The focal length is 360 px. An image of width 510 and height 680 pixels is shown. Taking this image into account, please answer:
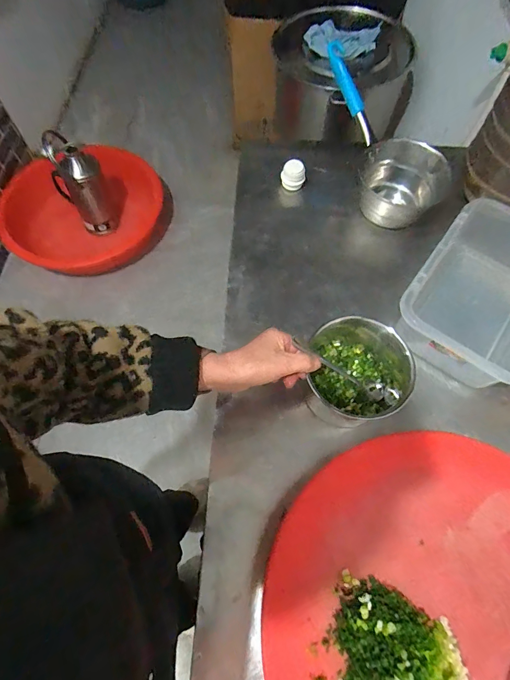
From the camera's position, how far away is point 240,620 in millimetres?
405

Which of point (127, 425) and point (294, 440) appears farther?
point (127, 425)

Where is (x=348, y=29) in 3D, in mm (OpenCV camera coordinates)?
(283, -942, 1083)

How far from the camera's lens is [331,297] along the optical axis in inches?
23.25

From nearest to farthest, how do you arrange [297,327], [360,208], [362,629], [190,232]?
1. [362,629]
2. [297,327]
3. [360,208]
4. [190,232]

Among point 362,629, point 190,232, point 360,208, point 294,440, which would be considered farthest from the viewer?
point 190,232

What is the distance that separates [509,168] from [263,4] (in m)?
1.726

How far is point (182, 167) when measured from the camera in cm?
174.7

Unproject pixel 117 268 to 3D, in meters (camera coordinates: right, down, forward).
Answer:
(-0.550, -0.286, 1.432)

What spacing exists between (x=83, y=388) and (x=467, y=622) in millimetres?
466

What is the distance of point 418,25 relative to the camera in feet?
4.175

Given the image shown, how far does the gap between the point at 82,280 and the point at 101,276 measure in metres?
0.070

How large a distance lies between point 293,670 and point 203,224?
152.9cm

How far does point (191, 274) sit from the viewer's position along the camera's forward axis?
143.6 cm

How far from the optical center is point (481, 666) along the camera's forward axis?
359 millimetres

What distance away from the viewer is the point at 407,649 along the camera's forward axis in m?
0.348

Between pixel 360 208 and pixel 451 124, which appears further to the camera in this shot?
pixel 451 124

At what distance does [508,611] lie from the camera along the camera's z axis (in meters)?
0.381

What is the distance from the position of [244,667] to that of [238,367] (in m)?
0.326

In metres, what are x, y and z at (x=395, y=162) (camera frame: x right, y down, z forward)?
(0.248, -0.314, 0.632)

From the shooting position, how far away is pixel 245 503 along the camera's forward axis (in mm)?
463

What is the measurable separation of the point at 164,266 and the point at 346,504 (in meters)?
1.238
